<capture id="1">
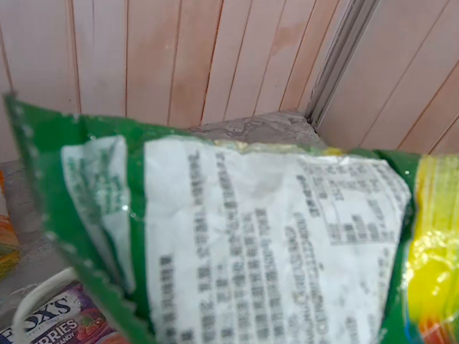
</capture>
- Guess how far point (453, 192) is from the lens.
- That's 3.4 inches.
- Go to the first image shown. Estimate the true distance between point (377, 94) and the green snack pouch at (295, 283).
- roughly 27.6 inches
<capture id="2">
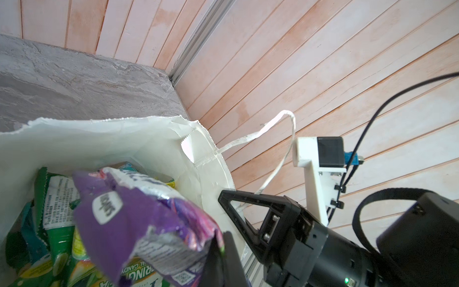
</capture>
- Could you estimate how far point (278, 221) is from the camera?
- Estimated at 6.8 inches.
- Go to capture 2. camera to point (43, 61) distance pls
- About 14.0 inches.
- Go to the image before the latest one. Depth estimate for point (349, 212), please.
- It's roughly 3.2 inches from the lens.
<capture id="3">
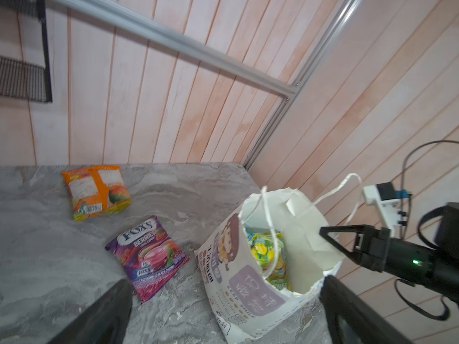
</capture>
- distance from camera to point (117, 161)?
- Point (117, 161) sits about 23.1 inches away.
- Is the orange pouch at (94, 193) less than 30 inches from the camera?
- Yes
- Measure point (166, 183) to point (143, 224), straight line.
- Close to 7.2 inches.
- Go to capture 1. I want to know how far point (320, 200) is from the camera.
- It's about 3.2 inches away.
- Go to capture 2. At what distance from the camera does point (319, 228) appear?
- 5.8 inches from the camera.
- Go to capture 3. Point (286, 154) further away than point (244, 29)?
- Yes
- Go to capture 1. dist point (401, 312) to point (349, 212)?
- It comes to 1.0 inches.
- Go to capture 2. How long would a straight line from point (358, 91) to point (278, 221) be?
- I'd say 16.0 inches.
